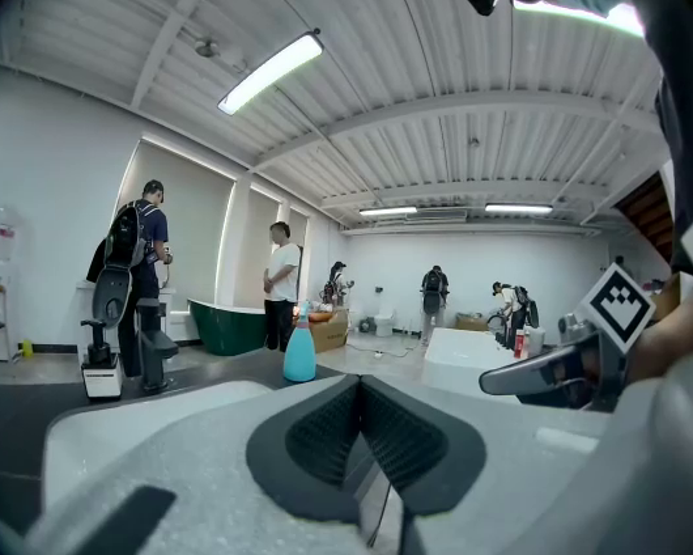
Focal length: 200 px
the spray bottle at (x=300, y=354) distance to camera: 48cm
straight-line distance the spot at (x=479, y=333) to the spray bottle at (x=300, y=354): 255cm
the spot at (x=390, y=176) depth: 316cm
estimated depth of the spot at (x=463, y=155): 225cm
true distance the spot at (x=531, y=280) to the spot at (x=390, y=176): 383cm
